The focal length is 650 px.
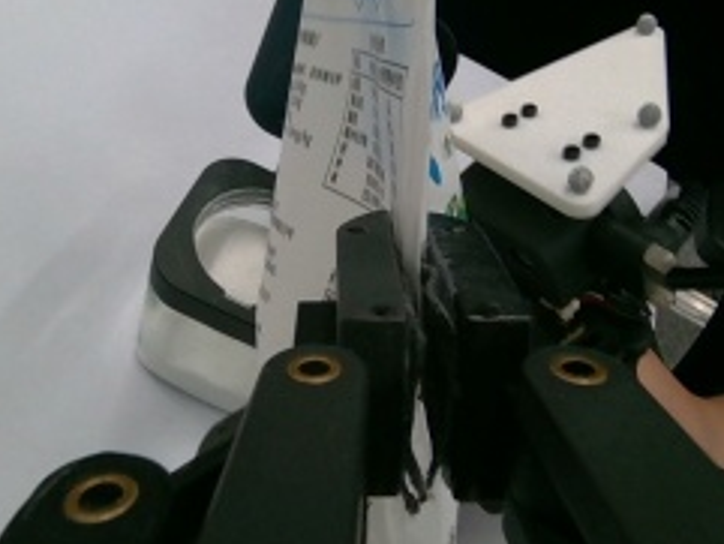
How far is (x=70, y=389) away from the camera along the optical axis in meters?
0.277

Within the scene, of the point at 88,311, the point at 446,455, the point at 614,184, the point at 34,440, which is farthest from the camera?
the point at 88,311

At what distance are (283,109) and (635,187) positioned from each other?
34.9 centimetres

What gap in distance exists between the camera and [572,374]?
0.076m

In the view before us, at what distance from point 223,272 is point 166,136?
152 millimetres

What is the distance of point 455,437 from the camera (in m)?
0.085

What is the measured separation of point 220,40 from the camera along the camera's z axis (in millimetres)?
437

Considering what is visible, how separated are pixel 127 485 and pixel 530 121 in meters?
0.141

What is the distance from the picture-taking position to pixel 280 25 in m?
0.249

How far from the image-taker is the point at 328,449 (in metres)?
0.062

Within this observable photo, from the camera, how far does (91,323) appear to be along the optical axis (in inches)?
11.68

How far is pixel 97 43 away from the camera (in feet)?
1.297

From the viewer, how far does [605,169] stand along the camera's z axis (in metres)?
0.156

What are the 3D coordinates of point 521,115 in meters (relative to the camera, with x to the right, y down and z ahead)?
(0.042, -0.041, 0.172)

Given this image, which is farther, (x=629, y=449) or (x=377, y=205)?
(x=377, y=205)

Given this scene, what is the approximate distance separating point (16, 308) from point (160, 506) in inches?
10.53

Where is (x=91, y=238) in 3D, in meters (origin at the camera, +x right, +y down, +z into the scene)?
(-0.135, -0.017, 0.321)

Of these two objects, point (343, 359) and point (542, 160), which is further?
point (542, 160)

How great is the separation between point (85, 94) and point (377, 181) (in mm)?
310

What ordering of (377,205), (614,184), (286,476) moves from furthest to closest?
(614,184) > (377,205) > (286,476)

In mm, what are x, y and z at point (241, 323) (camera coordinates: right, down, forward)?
(-43, 18, 233)

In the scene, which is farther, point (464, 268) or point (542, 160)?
point (542, 160)

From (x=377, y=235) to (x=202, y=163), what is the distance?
0.290 metres
